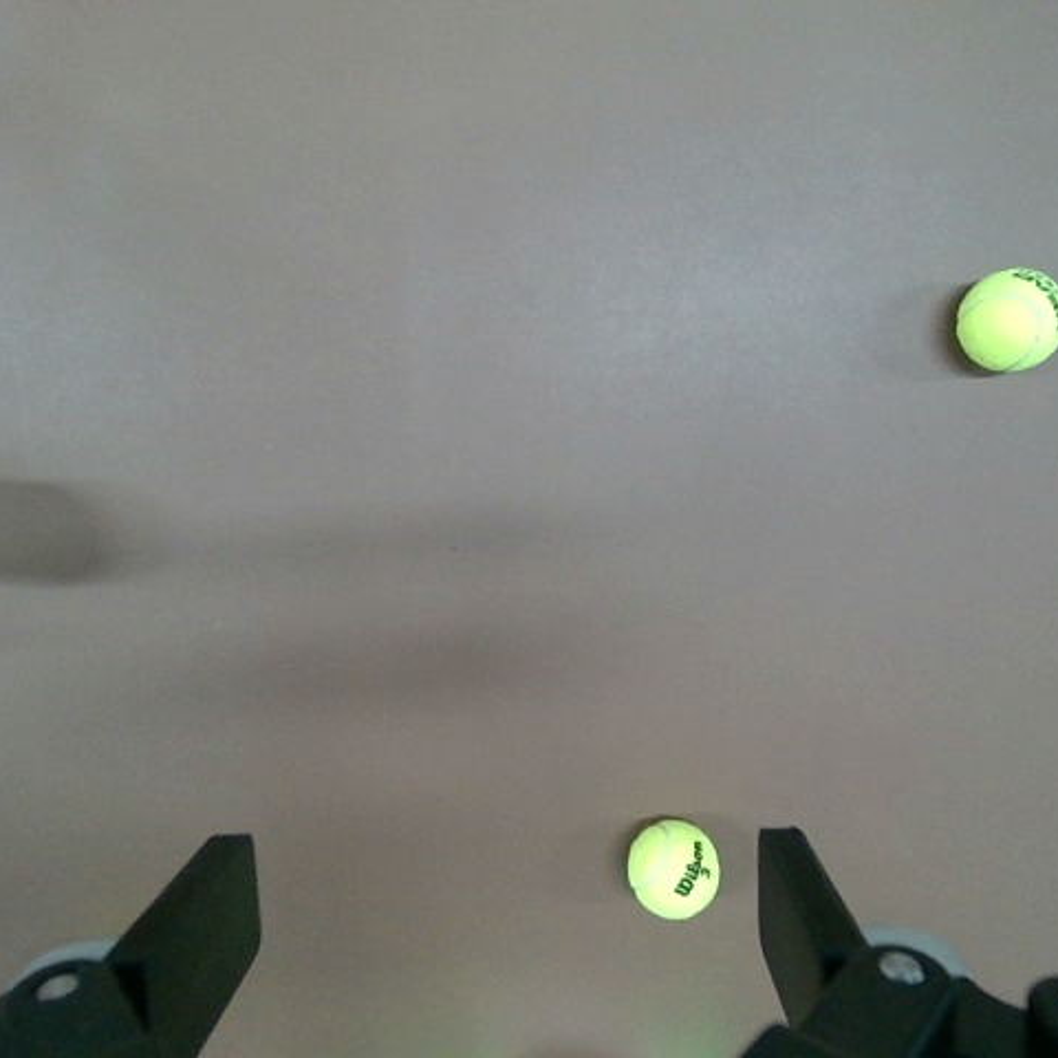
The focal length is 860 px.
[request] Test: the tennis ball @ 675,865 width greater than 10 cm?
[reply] Nope.
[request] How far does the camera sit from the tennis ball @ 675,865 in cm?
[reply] Roughly 61.1 cm.
